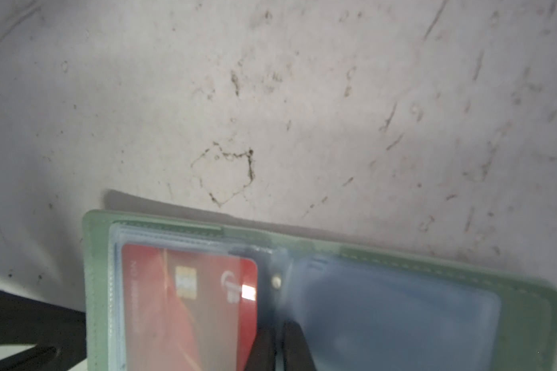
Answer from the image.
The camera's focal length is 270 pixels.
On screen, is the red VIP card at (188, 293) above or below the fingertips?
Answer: above
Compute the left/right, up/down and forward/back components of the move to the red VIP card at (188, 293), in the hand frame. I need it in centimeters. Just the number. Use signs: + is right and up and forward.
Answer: -3.4, 0.7, 1.4
